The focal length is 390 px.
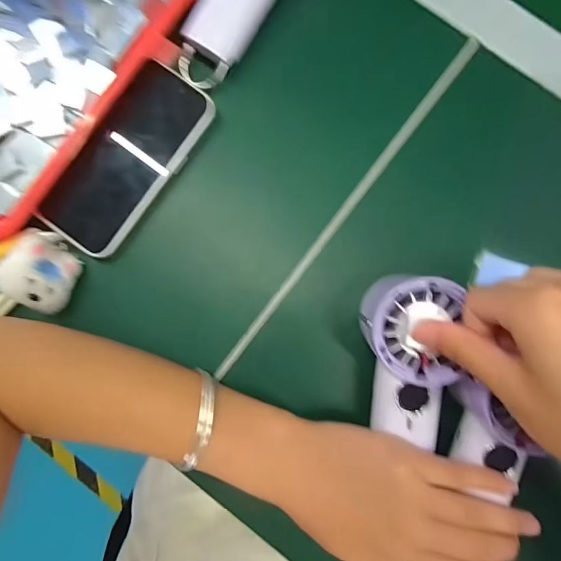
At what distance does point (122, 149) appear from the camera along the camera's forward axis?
29.2 cm

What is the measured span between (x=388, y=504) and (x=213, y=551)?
8.50 inches

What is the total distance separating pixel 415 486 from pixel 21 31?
0.429 metres

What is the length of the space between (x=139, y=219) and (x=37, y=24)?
0.170 metres

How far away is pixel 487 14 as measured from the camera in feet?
1.063

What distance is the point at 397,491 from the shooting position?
0.748 ft

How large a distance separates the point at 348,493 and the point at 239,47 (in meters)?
0.315

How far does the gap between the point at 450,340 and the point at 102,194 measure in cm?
26.4

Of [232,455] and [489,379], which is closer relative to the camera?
[489,379]

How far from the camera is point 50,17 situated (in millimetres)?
298

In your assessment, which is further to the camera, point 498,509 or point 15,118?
point 15,118

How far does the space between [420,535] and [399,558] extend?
0.070ft

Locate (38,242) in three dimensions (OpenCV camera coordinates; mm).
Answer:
(-168, -25, 263)

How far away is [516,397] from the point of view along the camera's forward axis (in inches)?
7.10

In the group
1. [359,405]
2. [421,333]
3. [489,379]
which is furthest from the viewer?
[359,405]

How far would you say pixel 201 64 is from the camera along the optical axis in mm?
305

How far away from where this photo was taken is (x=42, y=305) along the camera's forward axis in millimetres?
272

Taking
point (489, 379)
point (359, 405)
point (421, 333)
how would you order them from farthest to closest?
point (359, 405) → point (421, 333) → point (489, 379)

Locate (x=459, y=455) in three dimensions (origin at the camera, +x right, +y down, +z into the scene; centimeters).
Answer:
(11.7, 11.6, 25.5)

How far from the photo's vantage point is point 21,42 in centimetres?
29.8

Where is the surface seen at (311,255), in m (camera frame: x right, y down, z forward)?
(0.023, -0.018, 0.298)

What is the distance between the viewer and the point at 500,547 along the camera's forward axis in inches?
9.37

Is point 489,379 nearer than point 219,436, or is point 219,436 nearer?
point 489,379
